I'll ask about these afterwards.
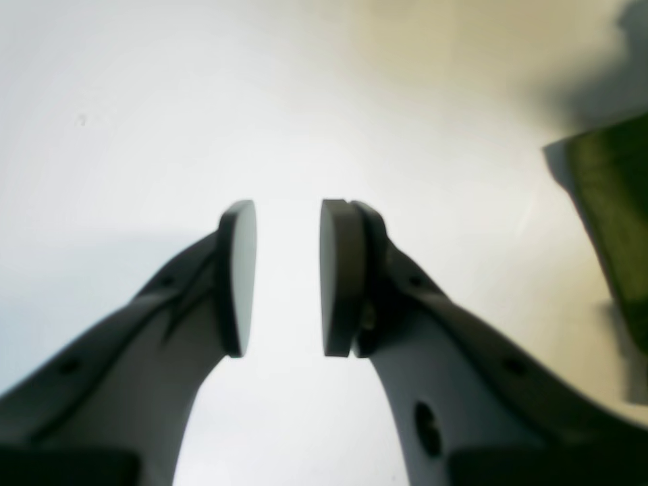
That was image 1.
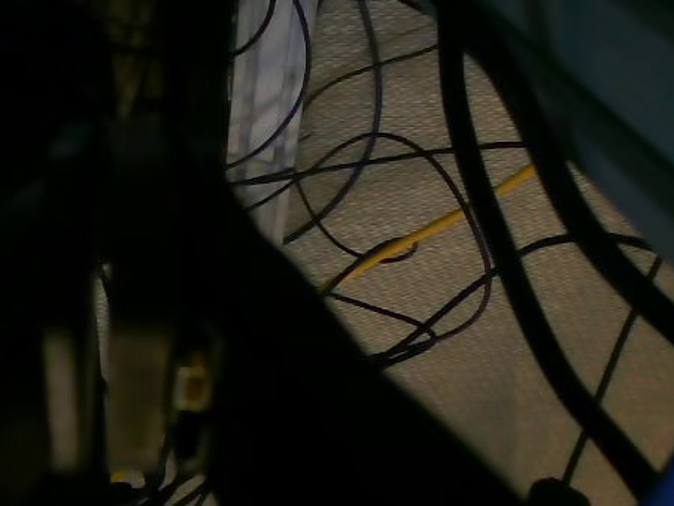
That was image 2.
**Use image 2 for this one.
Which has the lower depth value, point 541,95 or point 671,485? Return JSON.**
{"value": "point 671,485"}

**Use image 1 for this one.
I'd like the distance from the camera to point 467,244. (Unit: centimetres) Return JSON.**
{"value_cm": 18.6}

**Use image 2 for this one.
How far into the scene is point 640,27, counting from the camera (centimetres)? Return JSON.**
{"value_cm": 20.0}

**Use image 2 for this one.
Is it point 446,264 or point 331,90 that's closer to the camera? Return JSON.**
{"value": "point 331,90"}

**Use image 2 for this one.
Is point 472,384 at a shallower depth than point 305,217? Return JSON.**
{"value": false}

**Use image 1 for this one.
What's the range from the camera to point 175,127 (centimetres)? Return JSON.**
{"value_cm": 17.2}

